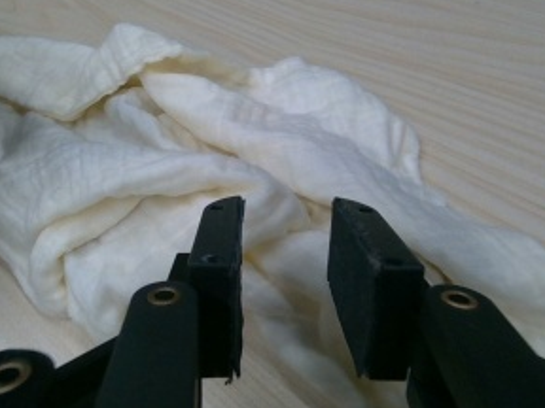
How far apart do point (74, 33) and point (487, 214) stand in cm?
24.4

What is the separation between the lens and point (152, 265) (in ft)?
0.391

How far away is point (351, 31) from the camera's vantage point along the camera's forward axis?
0.231 m

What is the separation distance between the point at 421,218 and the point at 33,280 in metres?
0.124

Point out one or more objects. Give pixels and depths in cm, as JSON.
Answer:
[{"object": "cloth", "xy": [158, 163], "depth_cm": 12.1}]

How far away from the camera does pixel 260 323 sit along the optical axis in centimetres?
13.1

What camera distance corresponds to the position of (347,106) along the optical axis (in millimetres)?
182

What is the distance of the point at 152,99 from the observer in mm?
183

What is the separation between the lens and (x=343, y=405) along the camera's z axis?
11.1cm

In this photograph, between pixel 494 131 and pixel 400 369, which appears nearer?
pixel 400 369

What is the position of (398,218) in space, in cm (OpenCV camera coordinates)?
(3.6, 0.4, 12.2)

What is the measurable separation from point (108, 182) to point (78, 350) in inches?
2.47

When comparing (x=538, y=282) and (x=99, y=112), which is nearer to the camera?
(x=538, y=282)

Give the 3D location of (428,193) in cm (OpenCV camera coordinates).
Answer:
(6.1, -0.4, 16.6)

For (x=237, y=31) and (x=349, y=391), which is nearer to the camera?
(x=349, y=391)

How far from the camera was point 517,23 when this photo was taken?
0.228 m

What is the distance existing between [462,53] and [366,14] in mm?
59

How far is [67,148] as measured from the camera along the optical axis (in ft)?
0.455
